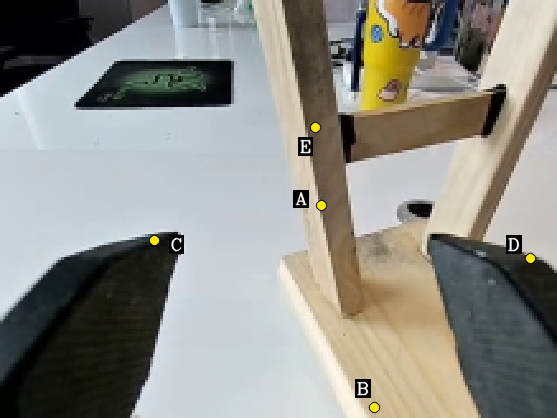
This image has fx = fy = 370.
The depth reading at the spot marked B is 18.9 centimeters.
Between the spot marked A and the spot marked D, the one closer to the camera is the spot marked D.
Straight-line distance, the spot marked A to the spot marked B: 10.9 centimeters.
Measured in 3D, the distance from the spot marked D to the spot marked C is 7.8 centimeters.
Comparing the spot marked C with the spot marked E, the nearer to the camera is the spot marked C.
